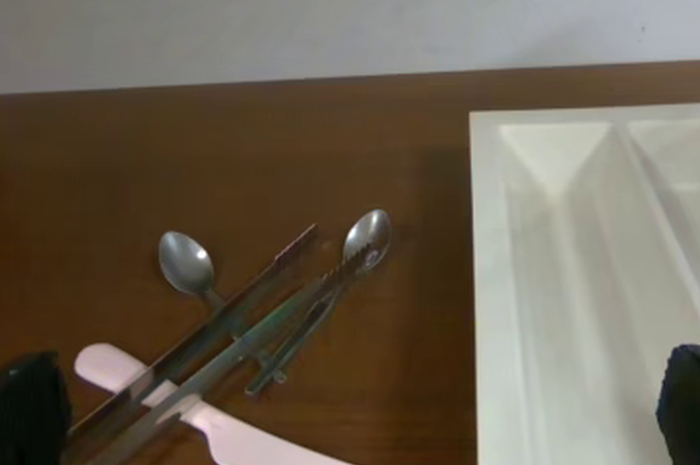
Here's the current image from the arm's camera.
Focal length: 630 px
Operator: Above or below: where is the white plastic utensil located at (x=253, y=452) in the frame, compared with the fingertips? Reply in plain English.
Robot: In the frame, the white plastic utensil located at (x=253, y=452) is below the fingertips.
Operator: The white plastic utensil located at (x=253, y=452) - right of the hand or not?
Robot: nope
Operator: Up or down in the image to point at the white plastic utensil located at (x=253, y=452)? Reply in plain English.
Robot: For the jaws to point directly at the white plastic utensil located at (x=253, y=452), the camera frame direction is down.
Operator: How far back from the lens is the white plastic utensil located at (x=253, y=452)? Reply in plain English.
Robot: The camera sees the white plastic utensil located at (x=253, y=452) at a depth of 0.273 meters.
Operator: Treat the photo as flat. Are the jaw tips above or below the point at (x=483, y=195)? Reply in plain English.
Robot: In the photo, the jaw tips are below the point at (x=483, y=195).
